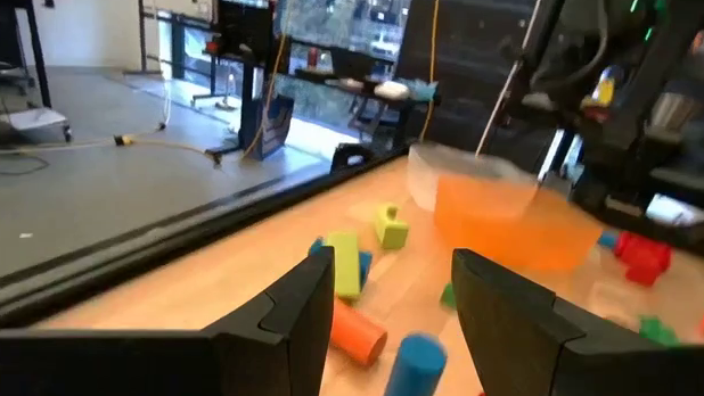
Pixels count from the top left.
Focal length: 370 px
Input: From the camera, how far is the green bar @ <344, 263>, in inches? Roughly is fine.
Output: 13
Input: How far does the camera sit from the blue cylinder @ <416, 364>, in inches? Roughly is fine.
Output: 8
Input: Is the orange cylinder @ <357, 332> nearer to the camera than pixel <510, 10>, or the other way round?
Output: orange cylinder @ <357, 332>
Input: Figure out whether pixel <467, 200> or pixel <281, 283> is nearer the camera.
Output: pixel <281, 283>
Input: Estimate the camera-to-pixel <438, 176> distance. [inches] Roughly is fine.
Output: 21
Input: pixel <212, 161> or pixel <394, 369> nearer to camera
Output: pixel <394, 369>
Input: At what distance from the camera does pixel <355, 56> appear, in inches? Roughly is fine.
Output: 91
